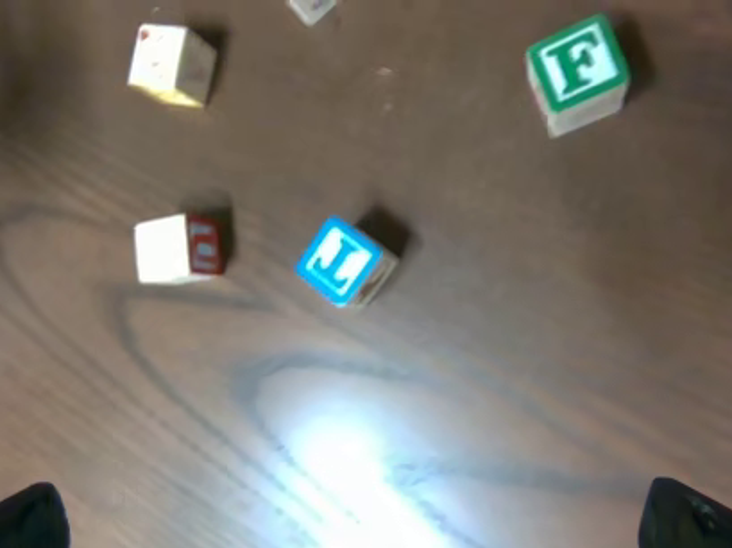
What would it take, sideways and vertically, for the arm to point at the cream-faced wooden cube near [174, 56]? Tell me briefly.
Translate 3.3 inches to the left and 2.8 inches up.

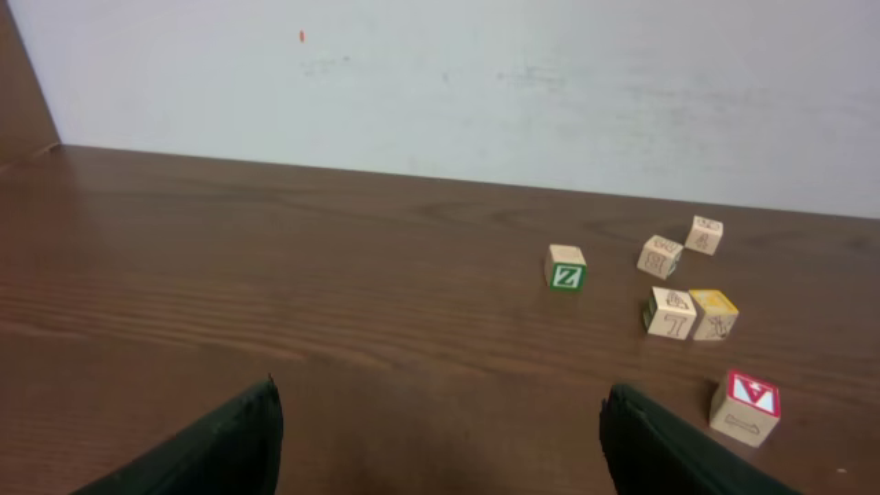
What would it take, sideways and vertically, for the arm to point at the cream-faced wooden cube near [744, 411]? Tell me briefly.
Translate 7.5 inches to the right and 5.6 inches down.

